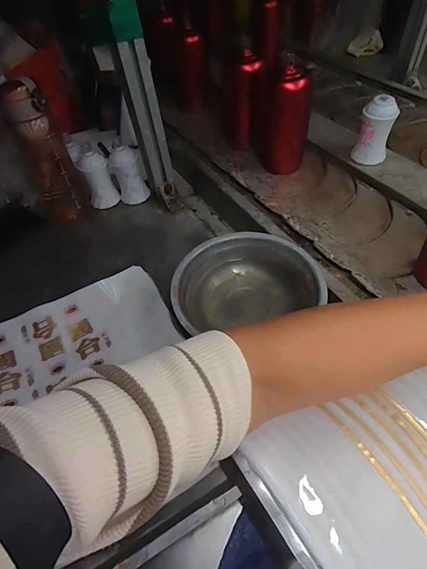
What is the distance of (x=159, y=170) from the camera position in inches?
24.34

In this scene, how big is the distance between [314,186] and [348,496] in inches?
19.19

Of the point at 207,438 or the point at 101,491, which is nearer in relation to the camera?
the point at 101,491

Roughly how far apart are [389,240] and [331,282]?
5.82 inches

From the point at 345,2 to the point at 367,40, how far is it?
0.230m

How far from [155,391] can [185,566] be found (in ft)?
0.754

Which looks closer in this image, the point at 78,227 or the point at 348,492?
the point at 348,492

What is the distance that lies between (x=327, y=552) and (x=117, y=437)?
0.222m

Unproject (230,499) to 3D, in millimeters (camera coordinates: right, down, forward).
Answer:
(16, 211, 329)

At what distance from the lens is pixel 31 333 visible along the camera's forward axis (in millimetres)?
482

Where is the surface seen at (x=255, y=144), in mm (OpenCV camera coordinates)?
(83, -276, 663)

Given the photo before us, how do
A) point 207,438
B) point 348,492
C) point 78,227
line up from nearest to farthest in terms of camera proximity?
point 207,438 < point 348,492 < point 78,227

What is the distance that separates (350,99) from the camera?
82.1cm

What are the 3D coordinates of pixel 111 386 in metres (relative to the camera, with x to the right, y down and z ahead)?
(-0.061, 0.061, 0.202)

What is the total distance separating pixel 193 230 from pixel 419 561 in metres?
0.489

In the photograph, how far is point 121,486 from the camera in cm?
17.3

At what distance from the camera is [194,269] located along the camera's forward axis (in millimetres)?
497

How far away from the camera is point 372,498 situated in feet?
0.974

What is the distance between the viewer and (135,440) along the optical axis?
0.181 m

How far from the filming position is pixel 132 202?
670mm

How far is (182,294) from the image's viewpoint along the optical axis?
46.4 centimetres

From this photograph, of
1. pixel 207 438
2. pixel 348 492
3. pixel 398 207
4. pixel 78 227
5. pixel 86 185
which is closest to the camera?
pixel 207 438

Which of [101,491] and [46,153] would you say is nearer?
[101,491]
